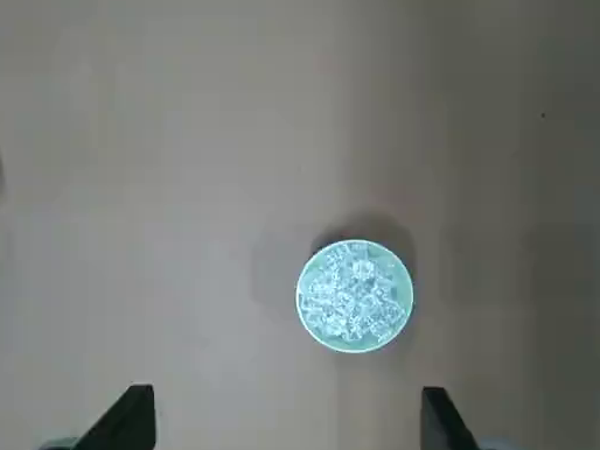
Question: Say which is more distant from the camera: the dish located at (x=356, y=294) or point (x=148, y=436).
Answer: The dish located at (x=356, y=294) is deeper.

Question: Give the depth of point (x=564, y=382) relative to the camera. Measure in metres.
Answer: 0.571 meters.

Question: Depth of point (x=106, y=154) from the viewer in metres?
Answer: Roughly 0.563 meters.

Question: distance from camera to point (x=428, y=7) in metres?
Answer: Roughly 0.532 meters.

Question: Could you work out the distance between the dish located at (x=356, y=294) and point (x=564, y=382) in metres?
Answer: Roughly 0.311 meters in a straight line.

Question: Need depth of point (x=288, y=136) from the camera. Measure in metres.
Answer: The depth is 0.553 meters.

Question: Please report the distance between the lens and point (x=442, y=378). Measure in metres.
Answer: Roughly 0.576 meters.

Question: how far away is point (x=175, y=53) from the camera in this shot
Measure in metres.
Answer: 0.548 meters or so.

